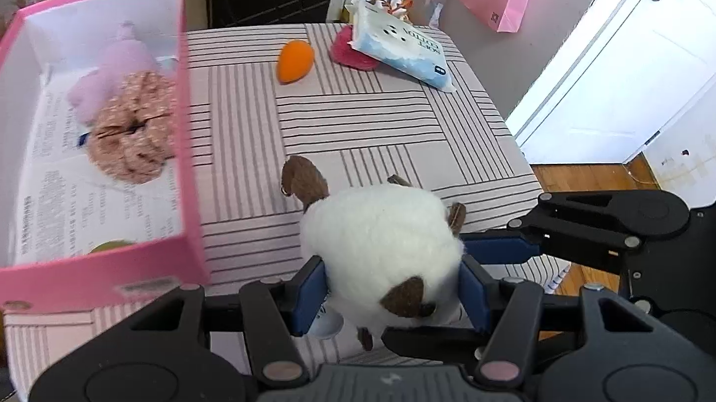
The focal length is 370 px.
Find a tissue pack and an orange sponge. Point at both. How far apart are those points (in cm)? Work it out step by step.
Tissue pack: pixel (401, 49), depth ≈ 42.2 cm
Orange sponge: pixel (295, 61), depth ≈ 37.9 cm
Difference in the image plane ≈ 11.9 cm
Depth difference = 42.2 − 37.9 = 4.3 cm
Straight-line distance = √(difference in the image plane² + depth difference²) = √(11.9² + 4.3²) = 12.7 cm
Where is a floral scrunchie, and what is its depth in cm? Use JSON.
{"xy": [131, 134], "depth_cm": 25.8}
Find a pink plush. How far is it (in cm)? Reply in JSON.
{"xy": [119, 70], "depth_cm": 27.5}
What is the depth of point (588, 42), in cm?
83.1
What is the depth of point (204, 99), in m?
0.352
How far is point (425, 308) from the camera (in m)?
0.140
